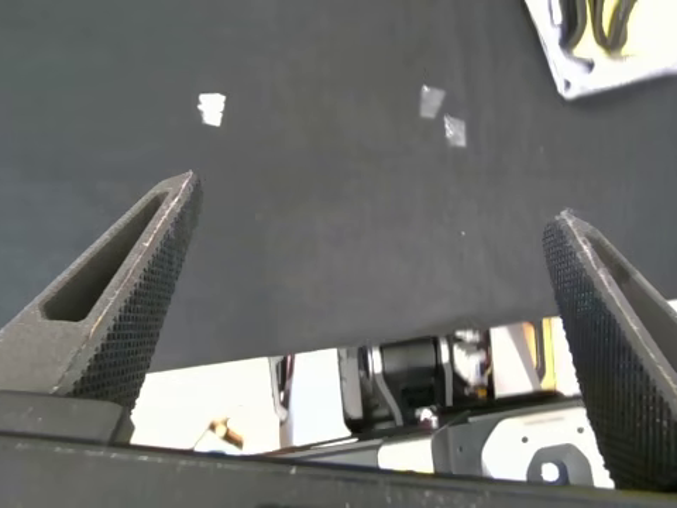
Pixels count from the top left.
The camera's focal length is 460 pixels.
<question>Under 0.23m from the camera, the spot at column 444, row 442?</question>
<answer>No.</answer>
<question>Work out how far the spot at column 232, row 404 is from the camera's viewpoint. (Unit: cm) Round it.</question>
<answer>42cm.</answer>
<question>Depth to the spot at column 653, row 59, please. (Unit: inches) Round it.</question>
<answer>16in.</answer>
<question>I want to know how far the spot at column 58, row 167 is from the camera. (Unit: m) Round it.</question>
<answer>0.40m.</answer>
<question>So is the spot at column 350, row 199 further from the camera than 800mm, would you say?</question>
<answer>No.</answer>
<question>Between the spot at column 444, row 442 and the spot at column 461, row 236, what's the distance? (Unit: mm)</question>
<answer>202mm.</answer>
